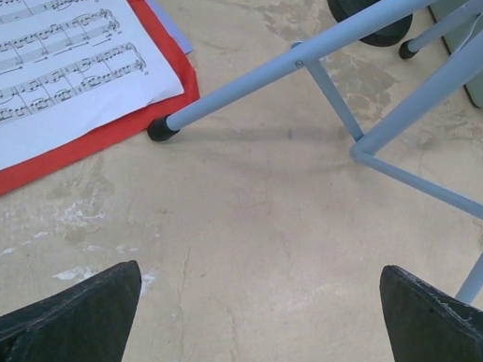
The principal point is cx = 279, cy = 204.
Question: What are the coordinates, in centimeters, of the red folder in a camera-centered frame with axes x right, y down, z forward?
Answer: -20.6, -1.7, 29.7

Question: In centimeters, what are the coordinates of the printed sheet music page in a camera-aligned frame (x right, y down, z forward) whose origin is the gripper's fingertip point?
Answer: -20.6, -14.4, 18.2

